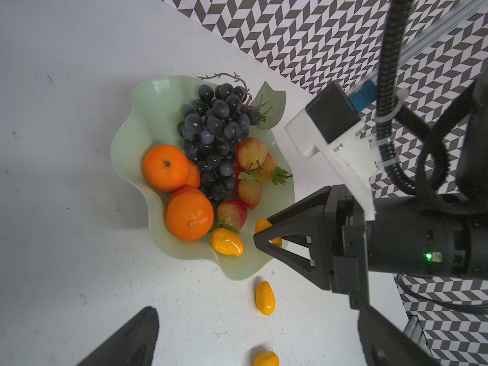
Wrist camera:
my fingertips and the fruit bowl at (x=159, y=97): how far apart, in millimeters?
Roughly 209 mm.
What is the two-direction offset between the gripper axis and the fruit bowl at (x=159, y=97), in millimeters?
Left: 91 mm, up: 76 mm.
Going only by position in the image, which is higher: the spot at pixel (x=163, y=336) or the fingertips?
The fingertips.
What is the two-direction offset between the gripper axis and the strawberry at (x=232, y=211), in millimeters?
Left: 17 mm, down: 43 mm.
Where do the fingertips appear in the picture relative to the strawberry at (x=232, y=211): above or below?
Below.
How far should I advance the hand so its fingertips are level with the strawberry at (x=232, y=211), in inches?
Roughly 6.0 in.
